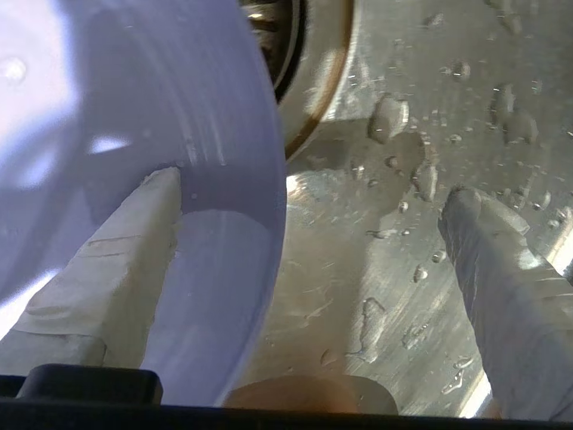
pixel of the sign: Not in this picture.
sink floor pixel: (x=387, y=119)
